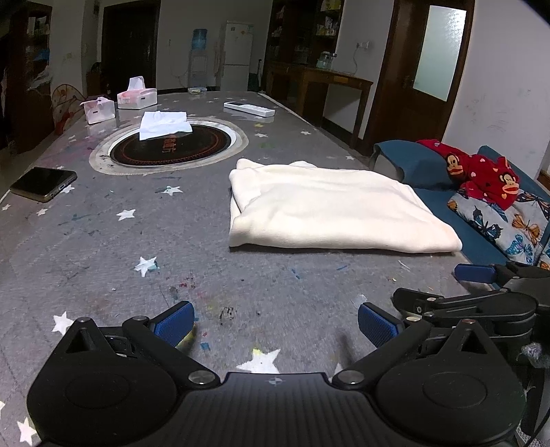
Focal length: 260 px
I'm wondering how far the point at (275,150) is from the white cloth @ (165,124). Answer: That's roughly 11.1 inches.
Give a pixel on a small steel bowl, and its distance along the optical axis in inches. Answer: The camera can't see the small steel bowl from here.
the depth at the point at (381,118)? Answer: The camera is 83.7 inches from the point at (381,118).
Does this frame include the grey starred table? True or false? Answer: true
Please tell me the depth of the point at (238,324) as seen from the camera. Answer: I'd say 7.0 inches.
